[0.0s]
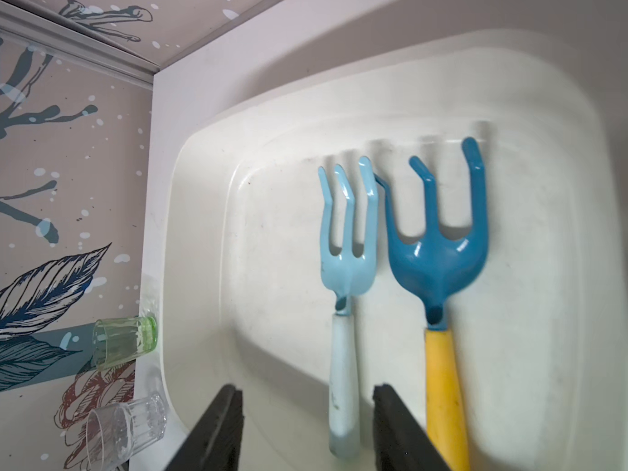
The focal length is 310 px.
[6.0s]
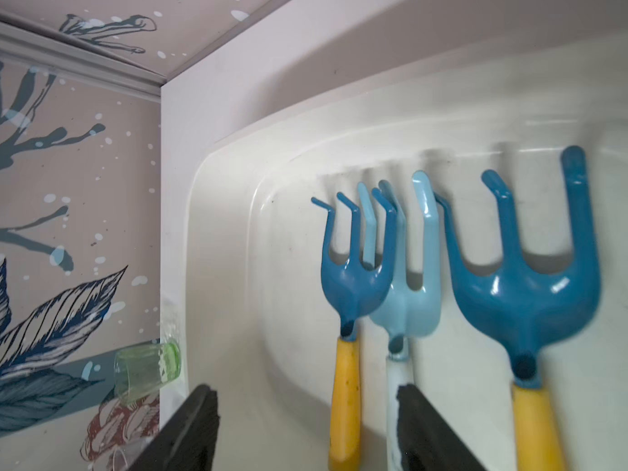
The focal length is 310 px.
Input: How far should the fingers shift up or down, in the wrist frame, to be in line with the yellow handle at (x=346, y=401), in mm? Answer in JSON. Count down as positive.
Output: {"down_mm": 133}
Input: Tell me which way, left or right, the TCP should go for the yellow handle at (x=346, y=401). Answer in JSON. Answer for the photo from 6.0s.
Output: {"estimate": "right"}
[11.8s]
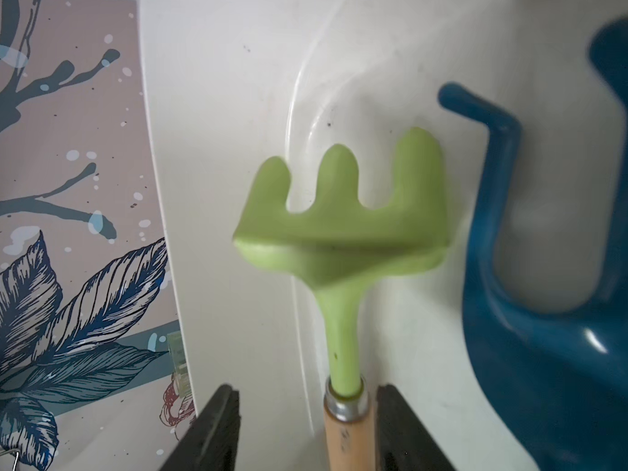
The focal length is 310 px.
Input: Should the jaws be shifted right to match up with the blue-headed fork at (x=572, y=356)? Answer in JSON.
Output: {"estimate": true}
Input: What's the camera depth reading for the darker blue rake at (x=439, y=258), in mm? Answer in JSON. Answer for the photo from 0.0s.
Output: {"estimate_mm": 208}
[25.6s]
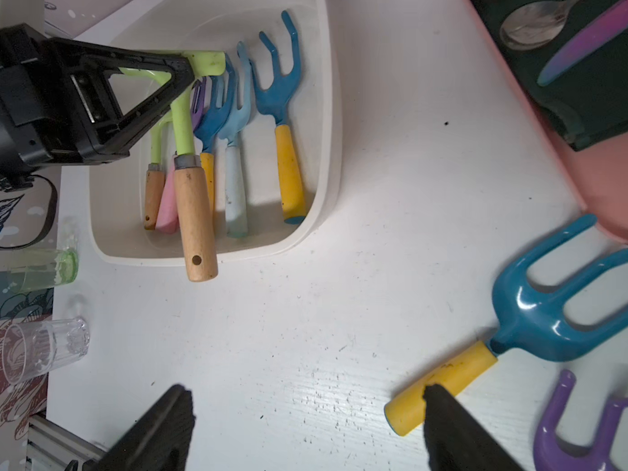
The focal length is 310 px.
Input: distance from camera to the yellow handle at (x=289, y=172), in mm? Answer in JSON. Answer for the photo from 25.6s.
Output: {"estimate_mm": 321}
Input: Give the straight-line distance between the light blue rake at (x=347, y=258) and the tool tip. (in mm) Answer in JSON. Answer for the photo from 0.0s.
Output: {"estimate_mm": 168}
